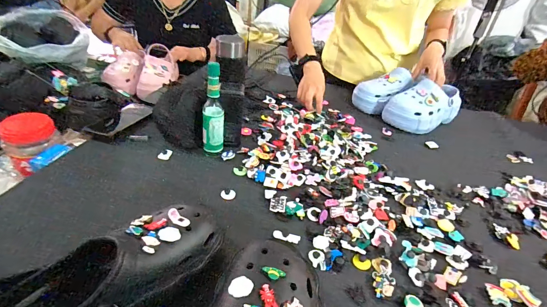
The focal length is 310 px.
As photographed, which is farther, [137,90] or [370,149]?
[137,90]

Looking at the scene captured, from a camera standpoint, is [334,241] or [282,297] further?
[334,241]

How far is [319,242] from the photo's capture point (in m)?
0.468

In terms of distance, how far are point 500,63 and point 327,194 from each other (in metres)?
2.523

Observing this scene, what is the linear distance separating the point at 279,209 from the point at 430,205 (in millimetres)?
283

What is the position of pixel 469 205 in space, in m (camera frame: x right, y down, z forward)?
(0.377, 0.100, 0.589)

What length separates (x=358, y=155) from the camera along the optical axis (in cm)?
67.3

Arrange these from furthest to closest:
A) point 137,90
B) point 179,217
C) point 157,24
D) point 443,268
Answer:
1. point 157,24
2. point 137,90
3. point 443,268
4. point 179,217

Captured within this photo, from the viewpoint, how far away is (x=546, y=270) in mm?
471

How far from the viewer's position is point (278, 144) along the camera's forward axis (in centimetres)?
67.8

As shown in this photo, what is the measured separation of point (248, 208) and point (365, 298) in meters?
0.219

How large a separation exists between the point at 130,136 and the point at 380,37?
754mm

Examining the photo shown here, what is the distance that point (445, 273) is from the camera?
441 mm

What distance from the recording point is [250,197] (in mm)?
534

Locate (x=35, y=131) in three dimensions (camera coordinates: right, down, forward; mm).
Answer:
(-465, -42, 598)

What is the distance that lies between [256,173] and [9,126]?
0.476 metres

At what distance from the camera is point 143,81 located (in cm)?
100.0

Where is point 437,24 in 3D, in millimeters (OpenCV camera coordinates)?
(513, -403, 960)

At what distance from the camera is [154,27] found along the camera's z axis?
1.256 meters

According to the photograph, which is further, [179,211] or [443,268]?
[443,268]

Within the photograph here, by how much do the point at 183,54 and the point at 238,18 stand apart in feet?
5.251

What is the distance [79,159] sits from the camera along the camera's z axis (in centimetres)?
58.9

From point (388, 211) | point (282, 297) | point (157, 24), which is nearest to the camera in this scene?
point (282, 297)
